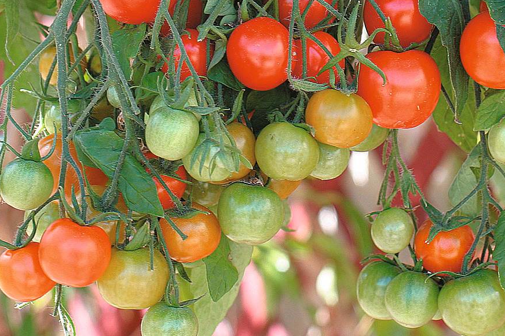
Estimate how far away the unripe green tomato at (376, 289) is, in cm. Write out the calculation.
Endpoints: (378, 260), (378, 320)
Actual span ≈ 2.4 cm
Apparent span = 320 − 260 = 60 px
Focal length ≈ 2260 px
Distance = focal length × actual span ÷ apparent span = 2260 × 2.4 ÷ 60 = 90.4 cm
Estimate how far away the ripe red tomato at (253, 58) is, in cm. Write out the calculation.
Endpoints: (257, 17), (257, 91)
Actual span ≈ 2.8 cm
Apparent span = 91 − 17 = 74 px
Distance = focal length × actual span ÷ apparent span = 2260 × 2.8 ÷ 74 = 85.5 cm
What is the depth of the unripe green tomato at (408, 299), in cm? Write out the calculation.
Endpoints: (411, 271), (411, 328)
Actual span ≈ 2.3 cm
Apparent span = 328 − 271 = 57 px
Distance = focal length × actual span ÷ apparent span = 2260 × 2.3 ÷ 57 = 91.2 cm
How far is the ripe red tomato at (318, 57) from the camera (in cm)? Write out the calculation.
Endpoints: (319, 30), (319, 83)
Actual span ≈ 2.0 cm
Apparent span = 83 − 30 = 53 px
Distance = focal length × actual span ÷ apparent span = 2260 × 2.0 ÷ 53 = 85.3 cm
